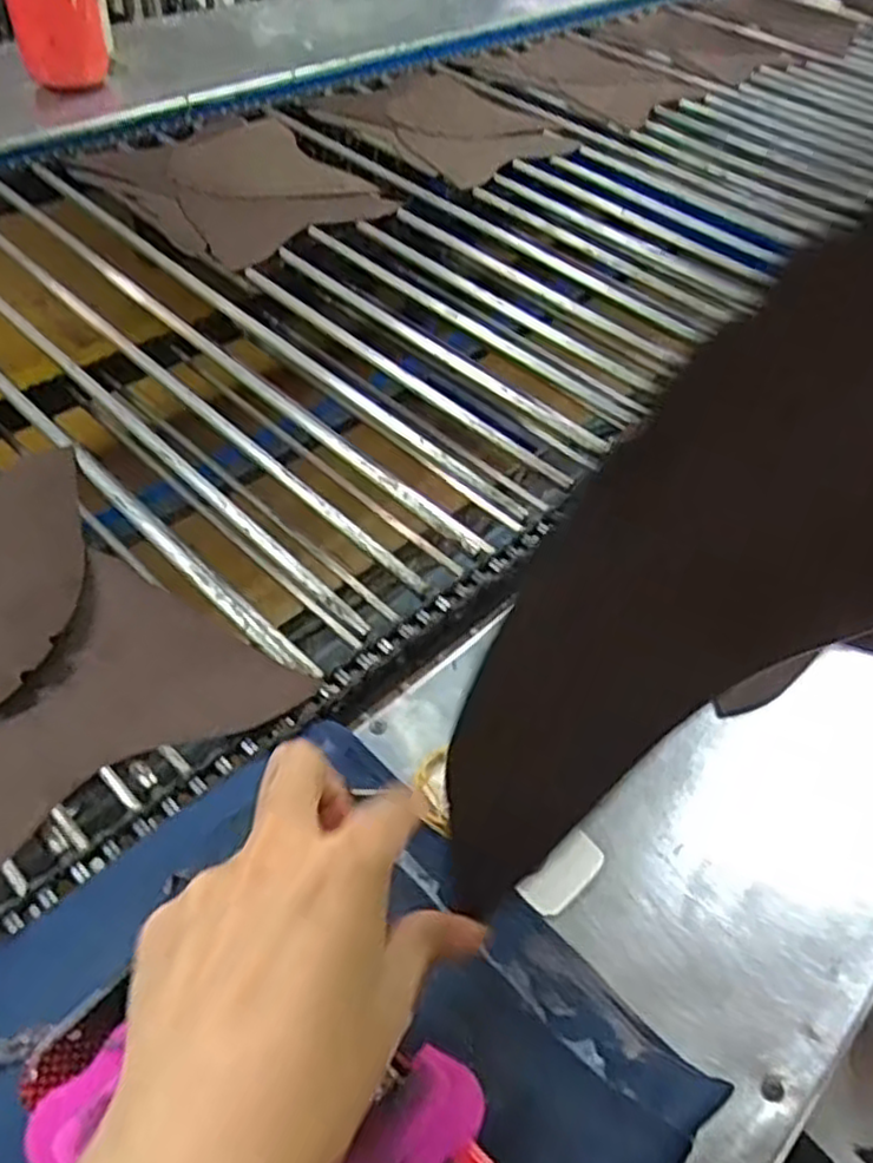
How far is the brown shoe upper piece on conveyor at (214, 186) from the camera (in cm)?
101.2
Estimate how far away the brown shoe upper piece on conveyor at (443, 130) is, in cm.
119.0
